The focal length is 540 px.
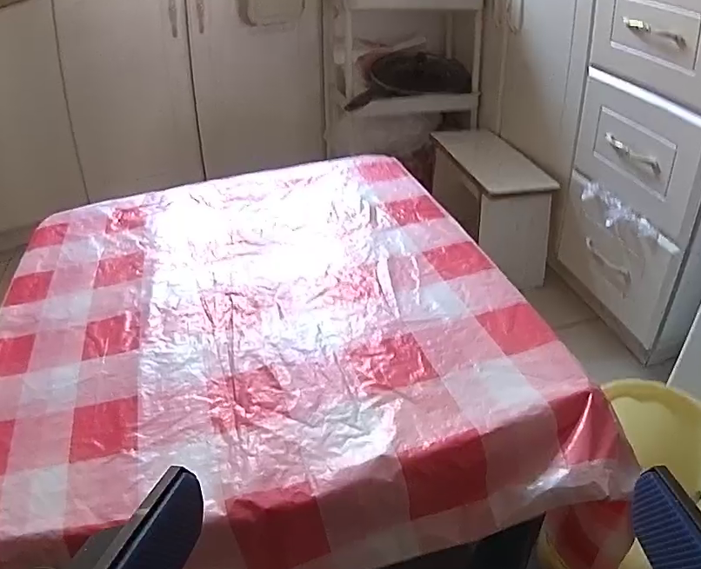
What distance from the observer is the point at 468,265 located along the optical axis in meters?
0.487

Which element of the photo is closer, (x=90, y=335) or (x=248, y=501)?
(x=248, y=501)

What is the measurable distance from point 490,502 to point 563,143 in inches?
35.17

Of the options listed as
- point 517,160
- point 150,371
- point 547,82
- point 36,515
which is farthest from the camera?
point 517,160

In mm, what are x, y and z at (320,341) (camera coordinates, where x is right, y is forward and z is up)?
(-23, 412, -44)

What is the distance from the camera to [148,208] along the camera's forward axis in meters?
0.623

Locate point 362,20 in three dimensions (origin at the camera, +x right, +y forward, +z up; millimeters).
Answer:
(15, 1306, 704)

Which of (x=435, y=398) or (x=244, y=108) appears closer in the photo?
(x=435, y=398)

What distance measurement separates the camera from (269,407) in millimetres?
355

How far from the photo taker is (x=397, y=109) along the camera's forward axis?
4.161 feet

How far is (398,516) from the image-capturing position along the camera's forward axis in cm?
30.2

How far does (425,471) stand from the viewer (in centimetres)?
30.6

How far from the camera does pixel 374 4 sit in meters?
1.131

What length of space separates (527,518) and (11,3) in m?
1.545

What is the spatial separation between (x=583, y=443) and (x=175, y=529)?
0.289m

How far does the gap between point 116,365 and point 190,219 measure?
0.781ft

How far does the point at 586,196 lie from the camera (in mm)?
945

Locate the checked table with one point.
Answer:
(278, 348)
